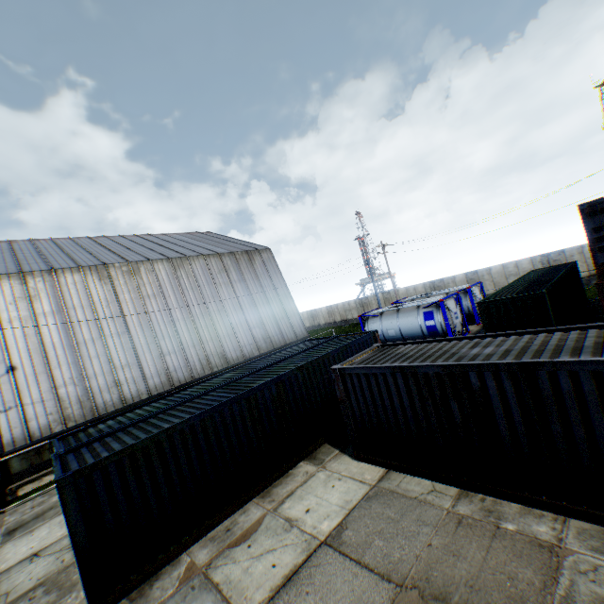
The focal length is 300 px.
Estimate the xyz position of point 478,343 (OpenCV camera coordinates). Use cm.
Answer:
(477, 111, 819)

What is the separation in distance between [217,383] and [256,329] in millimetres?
13187

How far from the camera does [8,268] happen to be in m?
18.5

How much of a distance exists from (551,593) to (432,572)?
170cm

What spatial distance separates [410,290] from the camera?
128 feet

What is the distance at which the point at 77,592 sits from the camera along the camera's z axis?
23.5 ft

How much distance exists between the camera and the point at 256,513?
27.0 feet

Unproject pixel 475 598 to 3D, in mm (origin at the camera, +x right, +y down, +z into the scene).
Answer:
(2719, 4661, 4742)

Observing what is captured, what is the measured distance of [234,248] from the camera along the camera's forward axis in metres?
29.2

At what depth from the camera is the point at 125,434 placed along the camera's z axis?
28.6ft

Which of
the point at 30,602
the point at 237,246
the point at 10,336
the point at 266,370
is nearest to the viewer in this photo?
the point at 30,602

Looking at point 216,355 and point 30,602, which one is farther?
point 216,355

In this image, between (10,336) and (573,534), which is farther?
(10,336)

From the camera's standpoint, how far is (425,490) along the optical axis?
24.2ft

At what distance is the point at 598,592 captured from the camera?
14.4ft

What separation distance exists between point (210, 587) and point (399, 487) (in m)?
4.77

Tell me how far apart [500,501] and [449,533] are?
4.62 feet

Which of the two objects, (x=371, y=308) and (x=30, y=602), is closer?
(x=30, y=602)

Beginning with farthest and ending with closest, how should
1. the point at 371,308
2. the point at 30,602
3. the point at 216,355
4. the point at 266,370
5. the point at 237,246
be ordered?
the point at 371,308, the point at 237,246, the point at 216,355, the point at 266,370, the point at 30,602

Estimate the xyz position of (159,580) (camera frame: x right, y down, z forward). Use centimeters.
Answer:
(-322, 631, 684)

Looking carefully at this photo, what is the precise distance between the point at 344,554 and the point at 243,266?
23974 millimetres

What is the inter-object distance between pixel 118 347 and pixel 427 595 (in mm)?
20031

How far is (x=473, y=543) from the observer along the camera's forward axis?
5672 millimetres
